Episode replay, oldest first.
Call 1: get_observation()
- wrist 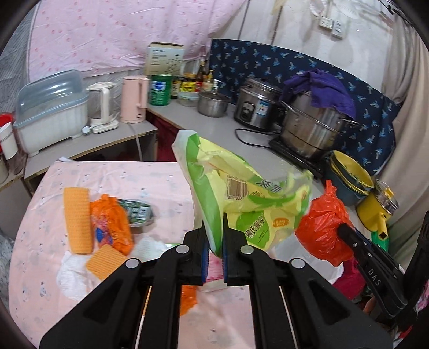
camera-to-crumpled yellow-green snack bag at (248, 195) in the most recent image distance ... 4.9 in
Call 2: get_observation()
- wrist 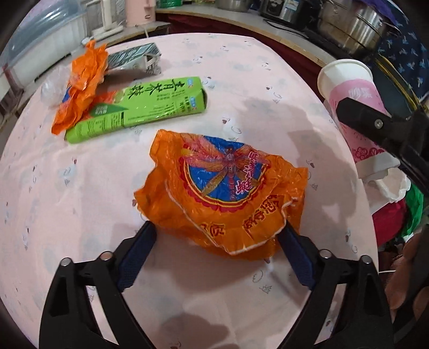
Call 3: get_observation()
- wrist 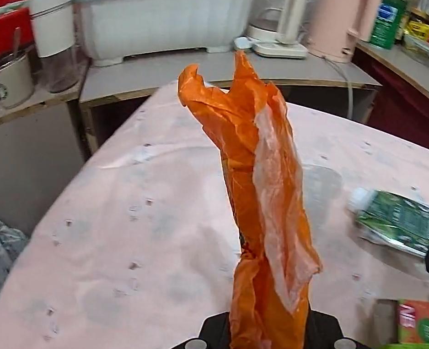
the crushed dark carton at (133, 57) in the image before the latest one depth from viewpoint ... 5.9 in
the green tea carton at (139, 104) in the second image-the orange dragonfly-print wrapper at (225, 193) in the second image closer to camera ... the orange dragonfly-print wrapper
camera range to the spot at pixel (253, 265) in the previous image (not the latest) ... 4.3 in
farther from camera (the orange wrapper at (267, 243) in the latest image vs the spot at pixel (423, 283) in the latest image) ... the spot at pixel (423, 283) in the latest image
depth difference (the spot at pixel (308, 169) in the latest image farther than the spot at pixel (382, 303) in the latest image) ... 5.2 in
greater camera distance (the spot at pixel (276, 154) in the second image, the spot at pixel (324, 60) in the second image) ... the spot at pixel (324, 60) in the second image
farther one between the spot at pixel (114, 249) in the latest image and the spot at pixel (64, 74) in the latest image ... the spot at pixel (64, 74) in the latest image
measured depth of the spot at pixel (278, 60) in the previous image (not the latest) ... 10.5 in
